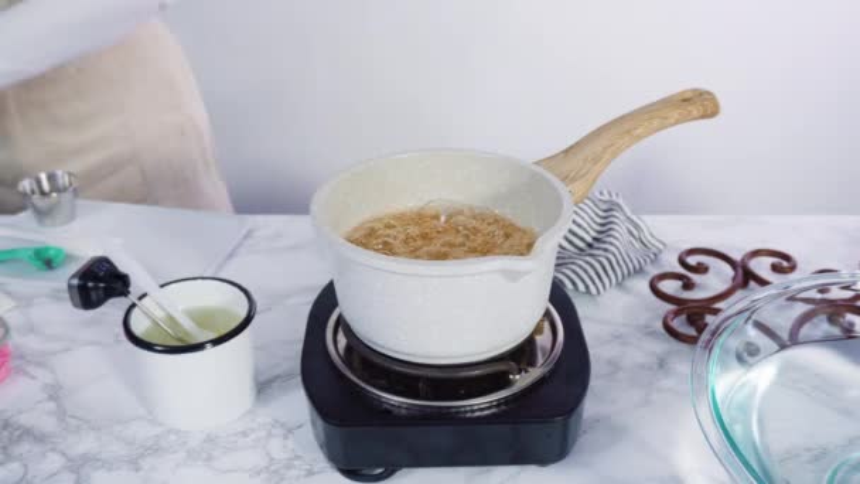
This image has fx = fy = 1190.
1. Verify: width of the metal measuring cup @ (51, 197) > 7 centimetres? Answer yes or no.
No.
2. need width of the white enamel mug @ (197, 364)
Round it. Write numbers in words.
Nine centimetres.
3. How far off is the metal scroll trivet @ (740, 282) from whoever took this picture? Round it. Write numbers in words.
Ninety-seven centimetres.
